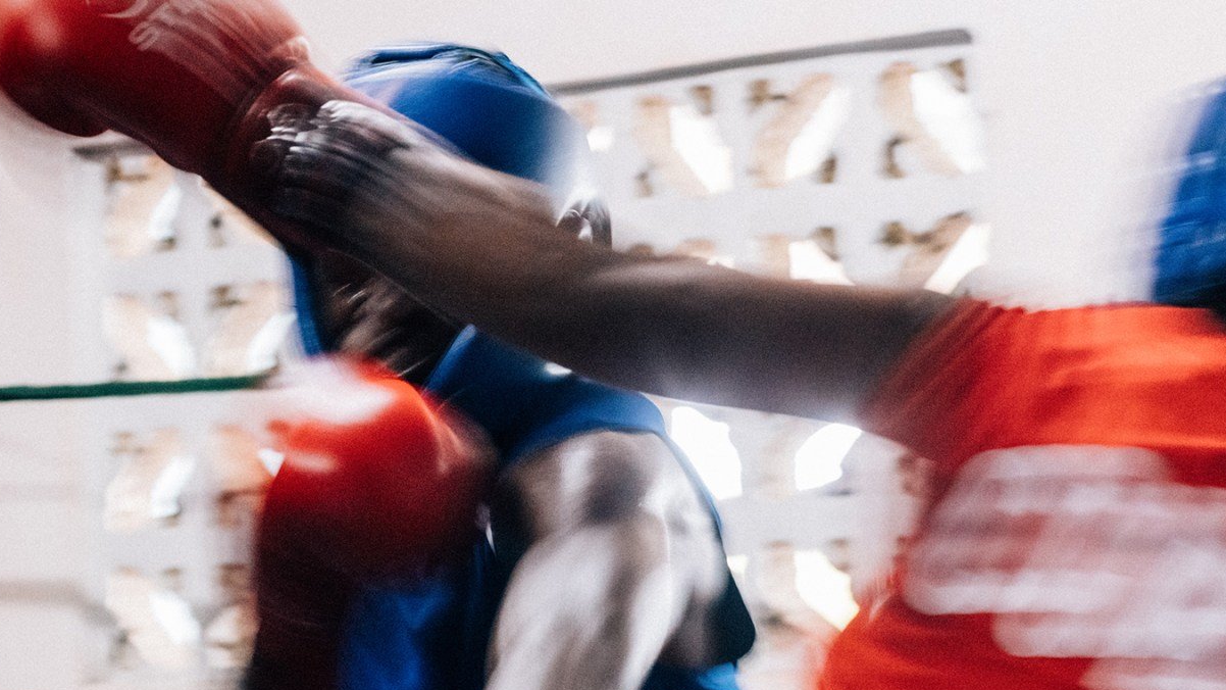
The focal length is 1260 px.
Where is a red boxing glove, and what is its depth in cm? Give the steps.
Location: (375, 478)
Edge pixels: (269, 486), (490, 467)
Size in the image = sqrt((490 - 269)**2 + (486 - 467)**2) = 222 px
True size ~ 19.8 cm
Distance = focal length * true size / size in the image = 1260 * 19.8 / 222 = 112.4 cm
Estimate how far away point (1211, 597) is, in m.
0.779
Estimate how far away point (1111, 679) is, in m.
0.783
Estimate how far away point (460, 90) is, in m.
1.194
